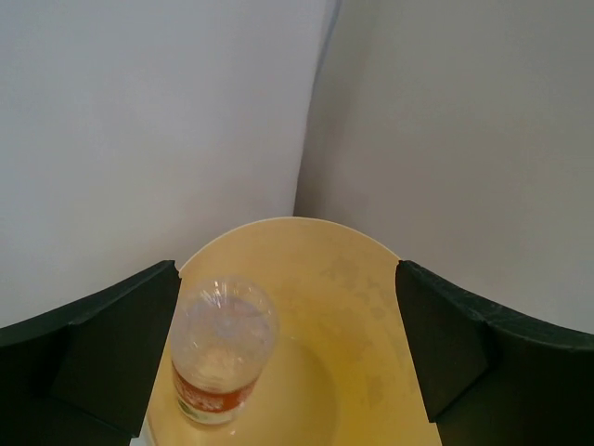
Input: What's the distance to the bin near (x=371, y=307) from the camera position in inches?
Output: ~14.6 in
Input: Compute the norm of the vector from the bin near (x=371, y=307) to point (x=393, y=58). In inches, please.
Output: ~9.8 in
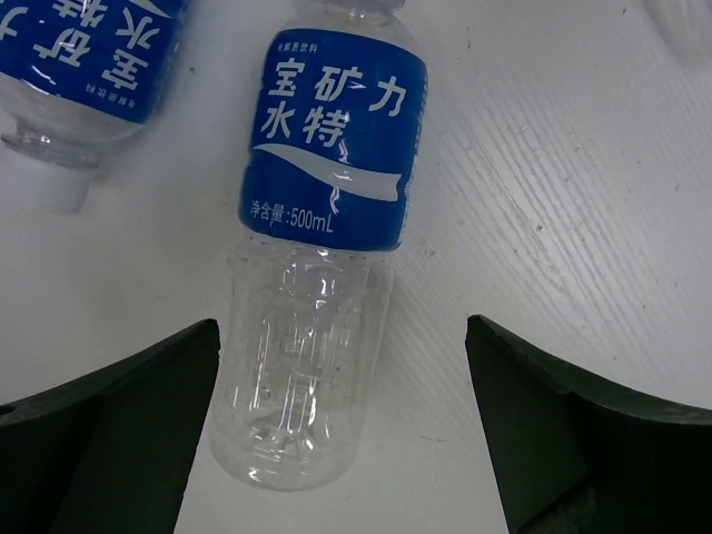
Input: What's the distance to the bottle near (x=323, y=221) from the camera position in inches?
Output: ~5.6 in
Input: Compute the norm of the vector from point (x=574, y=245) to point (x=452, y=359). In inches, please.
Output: ~3.1 in
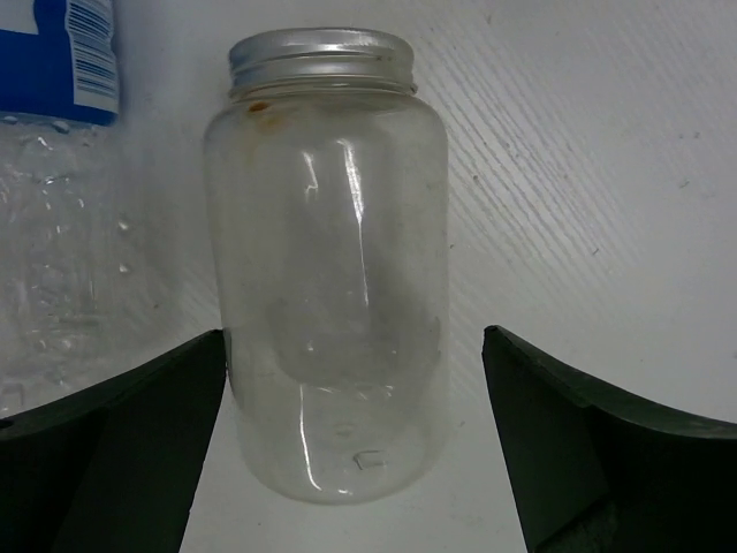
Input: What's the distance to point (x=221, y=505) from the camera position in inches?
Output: ~8.1 in
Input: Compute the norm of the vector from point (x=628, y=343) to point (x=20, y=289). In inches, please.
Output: ~10.0 in
